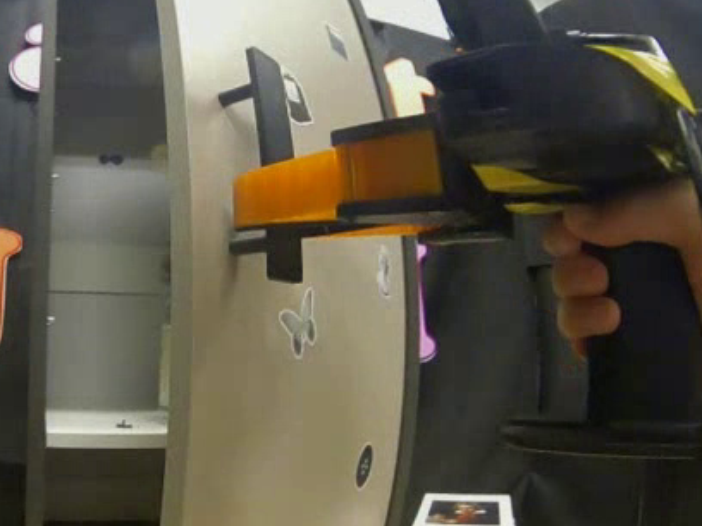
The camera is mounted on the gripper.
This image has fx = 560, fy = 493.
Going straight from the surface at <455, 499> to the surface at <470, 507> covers 4cm.
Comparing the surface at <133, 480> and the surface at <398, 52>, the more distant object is the surface at <398, 52>.
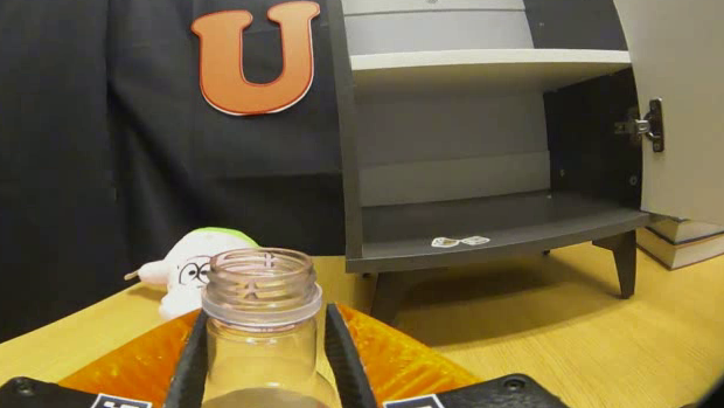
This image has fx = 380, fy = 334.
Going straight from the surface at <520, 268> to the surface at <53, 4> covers 113cm.
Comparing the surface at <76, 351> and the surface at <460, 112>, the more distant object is the surface at <460, 112>.
